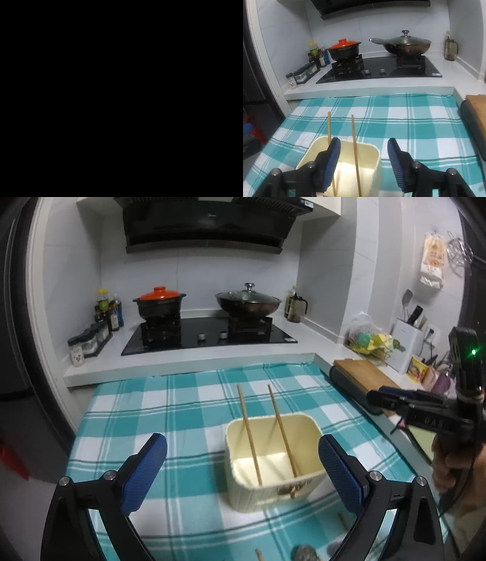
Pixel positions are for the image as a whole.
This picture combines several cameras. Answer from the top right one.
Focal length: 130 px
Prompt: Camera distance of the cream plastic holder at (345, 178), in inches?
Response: 11.5 in

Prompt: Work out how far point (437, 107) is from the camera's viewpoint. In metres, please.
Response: 0.466 m

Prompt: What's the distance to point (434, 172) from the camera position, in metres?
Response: 0.066 m

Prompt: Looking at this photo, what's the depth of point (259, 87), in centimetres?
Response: 69.1 cm

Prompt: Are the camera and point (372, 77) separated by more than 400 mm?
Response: Yes

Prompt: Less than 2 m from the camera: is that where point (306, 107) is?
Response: Yes

